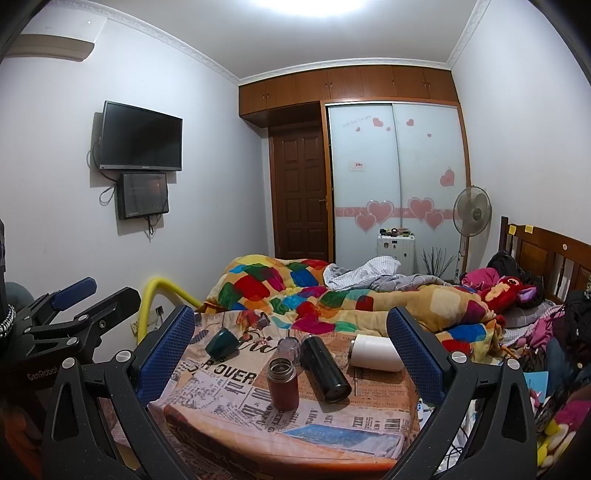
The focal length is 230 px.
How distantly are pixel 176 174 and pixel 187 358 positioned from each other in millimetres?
1451

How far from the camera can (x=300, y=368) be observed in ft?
1.712

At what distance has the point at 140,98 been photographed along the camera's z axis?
3.699ft

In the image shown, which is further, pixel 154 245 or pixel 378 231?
pixel 378 231

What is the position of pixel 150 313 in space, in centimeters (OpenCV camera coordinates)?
(-98.8, 49.8, 137.7)

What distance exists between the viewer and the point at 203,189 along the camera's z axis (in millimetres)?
1964

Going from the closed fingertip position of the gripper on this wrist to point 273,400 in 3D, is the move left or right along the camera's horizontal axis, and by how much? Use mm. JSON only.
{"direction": "left", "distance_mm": 31}

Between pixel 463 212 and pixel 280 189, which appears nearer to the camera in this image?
pixel 463 212

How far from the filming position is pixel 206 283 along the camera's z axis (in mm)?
2020

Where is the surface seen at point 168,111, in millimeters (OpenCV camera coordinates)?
(-960, -1067, 1422)

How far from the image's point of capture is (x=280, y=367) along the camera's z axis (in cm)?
38.6

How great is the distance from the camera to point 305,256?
126.43 inches

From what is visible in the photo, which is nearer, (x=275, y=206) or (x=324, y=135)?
(x=324, y=135)

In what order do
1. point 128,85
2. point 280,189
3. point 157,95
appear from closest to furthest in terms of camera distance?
point 128,85
point 157,95
point 280,189

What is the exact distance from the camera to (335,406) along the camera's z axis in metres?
0.392

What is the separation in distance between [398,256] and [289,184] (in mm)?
1822

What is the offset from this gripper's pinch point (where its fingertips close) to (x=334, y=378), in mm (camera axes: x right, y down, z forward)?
(95, 244, 283)

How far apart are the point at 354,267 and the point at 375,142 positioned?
1.349 meters

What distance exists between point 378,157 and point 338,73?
1070 millimetres

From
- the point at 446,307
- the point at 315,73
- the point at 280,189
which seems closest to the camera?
the point at 446,307

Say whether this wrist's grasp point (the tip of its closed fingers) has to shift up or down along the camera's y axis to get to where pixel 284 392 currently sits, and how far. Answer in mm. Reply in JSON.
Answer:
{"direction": "down", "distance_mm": 247}

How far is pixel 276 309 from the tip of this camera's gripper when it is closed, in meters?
0.939

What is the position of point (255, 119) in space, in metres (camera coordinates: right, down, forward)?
(-0.423, -1.627, 2.646)

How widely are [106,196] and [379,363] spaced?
5.087 feet

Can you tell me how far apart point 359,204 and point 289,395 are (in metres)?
2.139

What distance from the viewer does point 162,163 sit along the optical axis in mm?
1387

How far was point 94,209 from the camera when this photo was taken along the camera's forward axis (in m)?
0.962
